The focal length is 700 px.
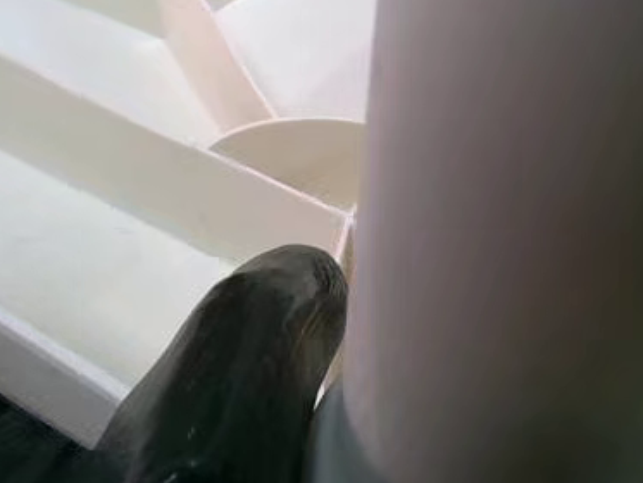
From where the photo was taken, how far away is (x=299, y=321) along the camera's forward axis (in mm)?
75

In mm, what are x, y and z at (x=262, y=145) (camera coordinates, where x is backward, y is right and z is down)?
(-171, -14, -23)

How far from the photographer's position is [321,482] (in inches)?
2.69

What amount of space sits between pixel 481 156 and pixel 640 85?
0.012 metres

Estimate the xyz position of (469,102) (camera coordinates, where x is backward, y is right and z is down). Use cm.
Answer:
(-4.9, 1.1, -1.0)

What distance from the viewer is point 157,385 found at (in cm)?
6.6

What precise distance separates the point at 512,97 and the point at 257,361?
3.6cm

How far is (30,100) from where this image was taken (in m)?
0.193

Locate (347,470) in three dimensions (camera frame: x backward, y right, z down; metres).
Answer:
(-0.066, 0.003, 0.021)

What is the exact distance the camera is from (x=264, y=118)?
0.187 m

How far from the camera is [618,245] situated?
4.9 centimetres

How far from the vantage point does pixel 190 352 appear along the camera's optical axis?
6.8cm

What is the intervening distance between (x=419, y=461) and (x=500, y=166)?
2.6cm

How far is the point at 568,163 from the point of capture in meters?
0.047

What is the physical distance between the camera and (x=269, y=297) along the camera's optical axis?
7.6cm
